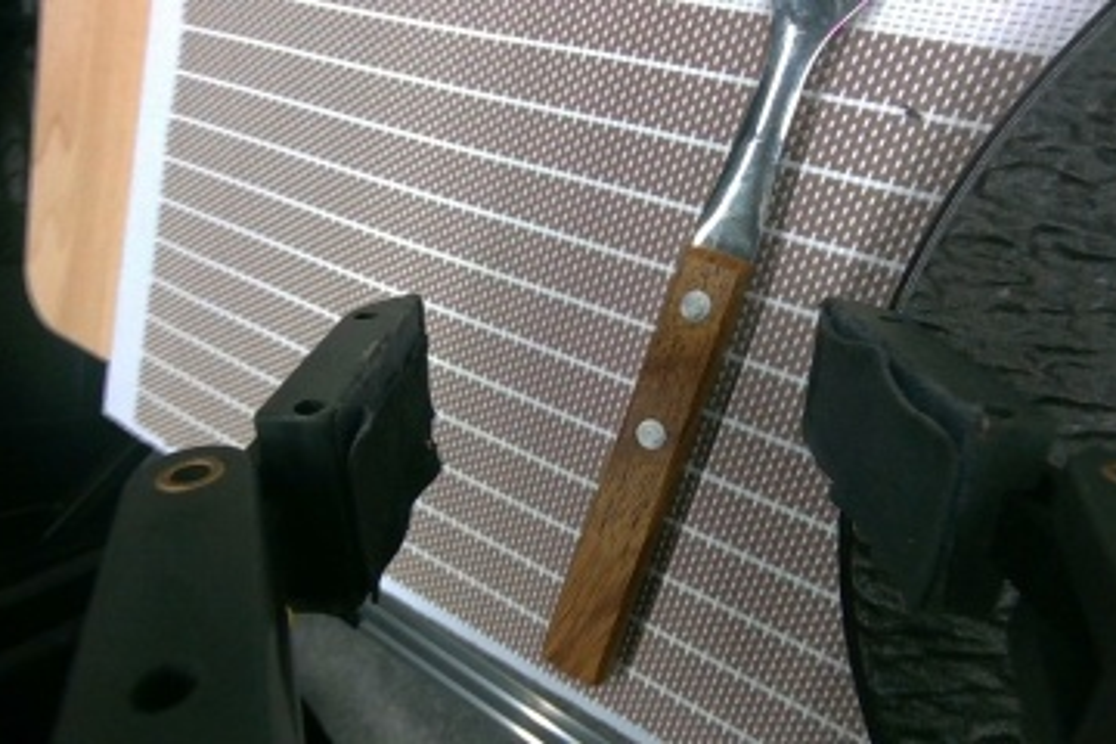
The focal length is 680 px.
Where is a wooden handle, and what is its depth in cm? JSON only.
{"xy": [649, 466], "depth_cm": 13.8}
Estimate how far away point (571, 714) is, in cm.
16.4
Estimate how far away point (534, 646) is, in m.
0.167
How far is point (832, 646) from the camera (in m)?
0.133
